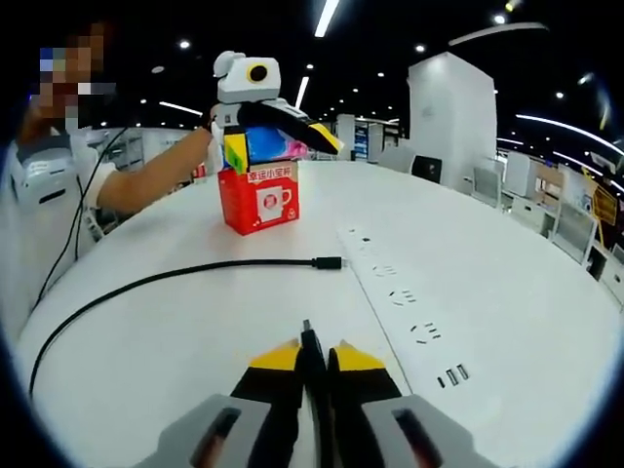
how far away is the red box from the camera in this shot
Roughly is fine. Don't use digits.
Eleven inches.
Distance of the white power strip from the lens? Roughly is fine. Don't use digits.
Six inches.
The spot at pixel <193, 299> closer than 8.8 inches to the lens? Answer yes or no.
Yes.
